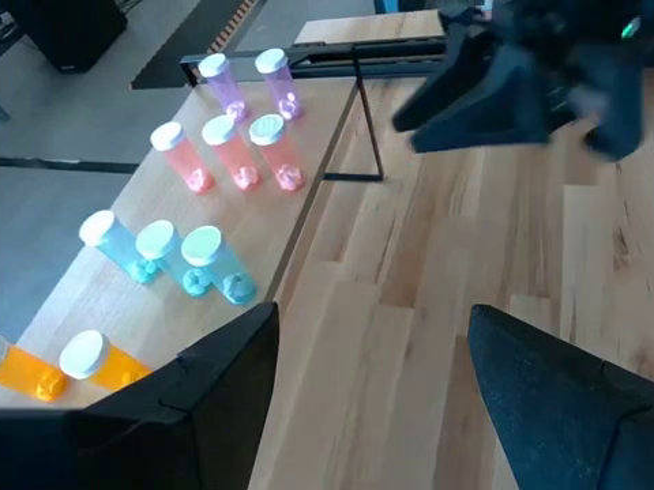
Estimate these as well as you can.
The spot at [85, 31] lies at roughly 3038 millimetres from the camera.
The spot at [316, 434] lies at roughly 393 millimetres from the camera.
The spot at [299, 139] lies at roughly 398 millimetres from the camera.
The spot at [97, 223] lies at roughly 312 millimetres from the camera.
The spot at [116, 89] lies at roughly 2778 millimetres from the camera.
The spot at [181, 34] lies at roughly 2999 millimetres from the camera.
